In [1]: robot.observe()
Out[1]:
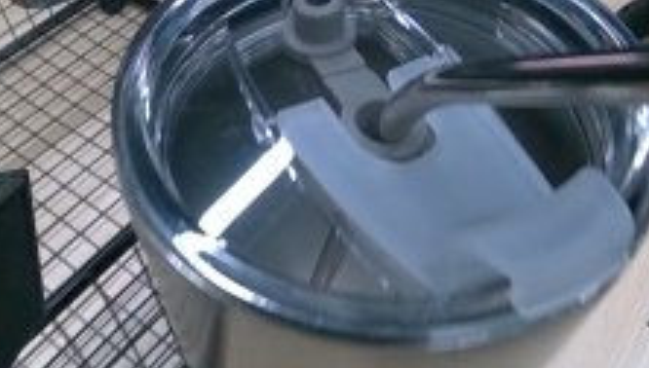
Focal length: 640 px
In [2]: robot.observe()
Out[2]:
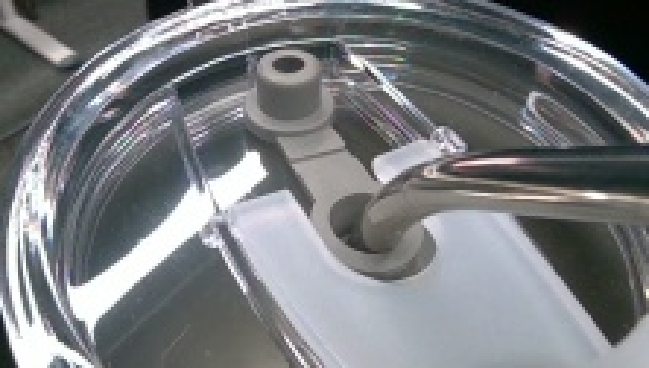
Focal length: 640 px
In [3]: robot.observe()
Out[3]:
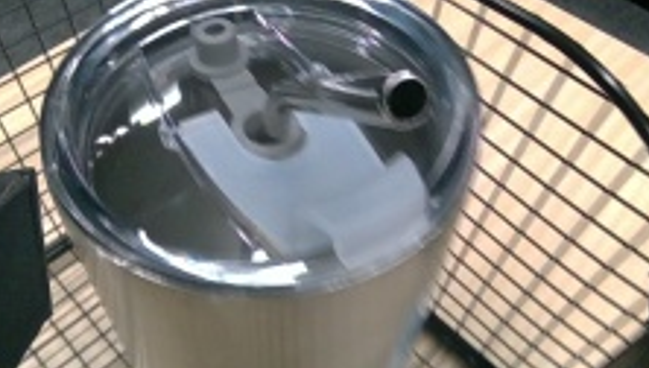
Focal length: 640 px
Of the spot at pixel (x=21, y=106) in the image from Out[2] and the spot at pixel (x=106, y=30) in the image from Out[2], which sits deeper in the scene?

spot at pixel (x=106, y=30) in the image from Out[2]

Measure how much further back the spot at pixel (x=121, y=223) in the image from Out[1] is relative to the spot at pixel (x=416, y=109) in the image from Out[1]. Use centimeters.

18.2

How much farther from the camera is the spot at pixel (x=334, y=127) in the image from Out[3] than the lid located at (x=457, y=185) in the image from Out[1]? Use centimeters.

2.6

